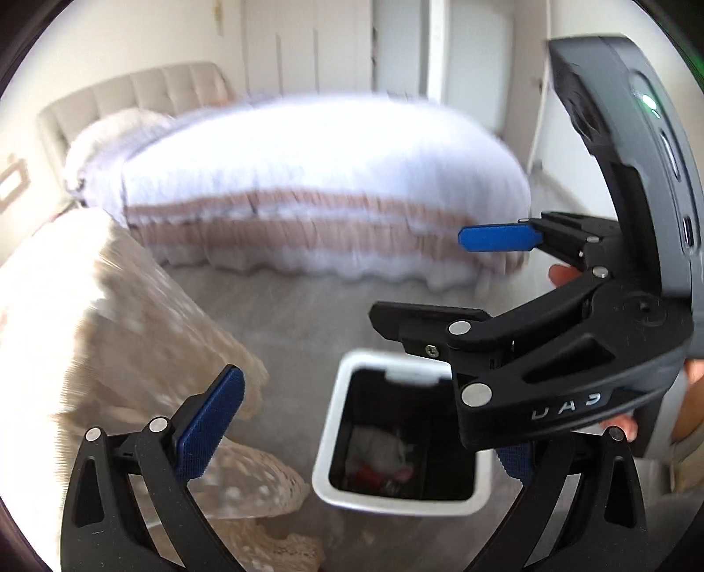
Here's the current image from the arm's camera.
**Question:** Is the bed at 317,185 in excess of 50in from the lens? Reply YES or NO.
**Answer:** NO

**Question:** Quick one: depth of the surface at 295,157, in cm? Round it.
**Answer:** 61

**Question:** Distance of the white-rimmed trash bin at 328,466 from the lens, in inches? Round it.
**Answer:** 10

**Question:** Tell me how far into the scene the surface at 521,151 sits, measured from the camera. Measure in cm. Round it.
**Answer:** 213

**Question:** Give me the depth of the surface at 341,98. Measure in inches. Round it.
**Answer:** 49

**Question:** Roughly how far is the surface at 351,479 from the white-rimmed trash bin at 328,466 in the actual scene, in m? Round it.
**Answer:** 0.23

